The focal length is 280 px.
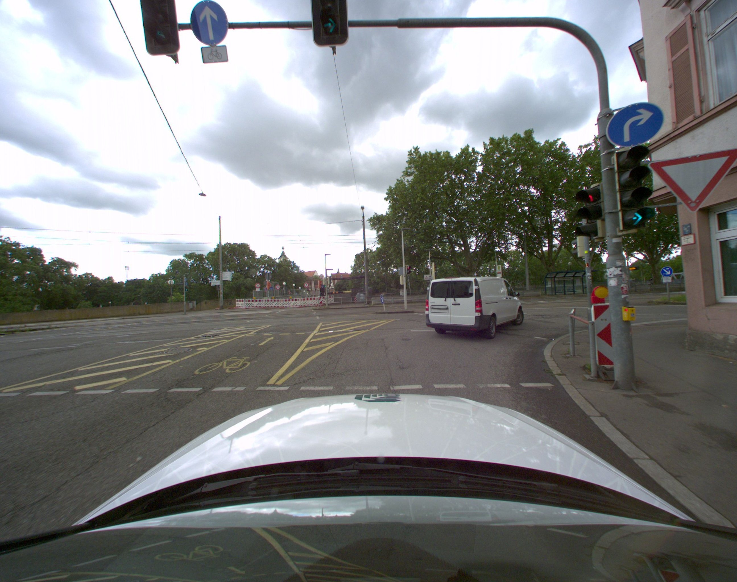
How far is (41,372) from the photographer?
5.94 m

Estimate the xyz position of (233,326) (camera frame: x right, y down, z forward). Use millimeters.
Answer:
(-6929, 1828, 13598)

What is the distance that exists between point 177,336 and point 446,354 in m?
10.5

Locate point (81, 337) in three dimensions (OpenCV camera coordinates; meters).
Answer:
(-13.69, 2.21, 12.91)

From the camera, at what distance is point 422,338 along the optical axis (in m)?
8.58

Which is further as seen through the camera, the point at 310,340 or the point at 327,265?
the point at 327,265

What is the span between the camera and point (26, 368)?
6.40 metres

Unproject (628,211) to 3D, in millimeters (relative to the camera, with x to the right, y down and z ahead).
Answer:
(3526, -1070, 3815)

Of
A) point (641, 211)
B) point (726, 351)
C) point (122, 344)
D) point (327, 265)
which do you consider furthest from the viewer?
point (327, 265)

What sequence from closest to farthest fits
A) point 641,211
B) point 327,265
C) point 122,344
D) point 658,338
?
point 641,211
point 658,338
point 122,344
point 327,265

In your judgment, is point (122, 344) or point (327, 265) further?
point (327, 265)

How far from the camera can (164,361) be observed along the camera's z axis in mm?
6291

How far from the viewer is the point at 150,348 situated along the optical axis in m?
8.11

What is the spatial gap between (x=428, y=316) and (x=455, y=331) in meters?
0.90

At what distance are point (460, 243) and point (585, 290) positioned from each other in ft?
53.1

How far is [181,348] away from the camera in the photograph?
26.0 feet

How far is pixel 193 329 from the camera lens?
1358 centimetres

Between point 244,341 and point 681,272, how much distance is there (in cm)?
1096

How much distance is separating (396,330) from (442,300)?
2717 millimetres

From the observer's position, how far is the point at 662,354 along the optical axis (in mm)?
5559

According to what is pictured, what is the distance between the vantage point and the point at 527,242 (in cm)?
4197

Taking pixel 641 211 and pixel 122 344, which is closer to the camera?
pixel 641 211

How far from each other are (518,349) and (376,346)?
11.9ft
